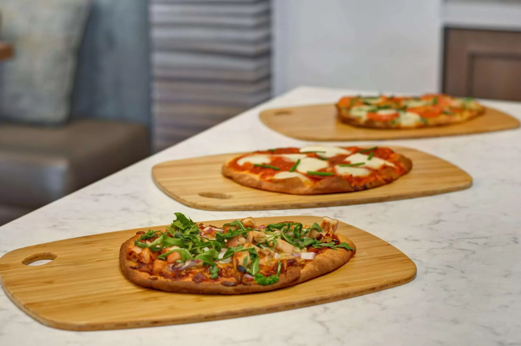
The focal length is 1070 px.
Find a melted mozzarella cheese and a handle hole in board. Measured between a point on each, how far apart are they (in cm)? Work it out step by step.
Melted mozzarella cheese: at (325, 150), depth ≈ 154.4 cm
Handle hole in board: at (215, 195), depth ≈ 141.9 cm
Difference in the image plane ≈ 16.6 cm
Depth difference = 154.4 - 141.9 = 12.5 cm
Total distance = √(difference in the image plane² + depth difference²) = √(16.6² + 12.5²) = 20.8 cm
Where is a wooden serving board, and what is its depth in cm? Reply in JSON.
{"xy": [235, 196], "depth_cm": 140.5}
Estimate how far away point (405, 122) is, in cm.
174.7
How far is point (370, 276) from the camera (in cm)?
116.6
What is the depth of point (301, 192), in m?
1.410
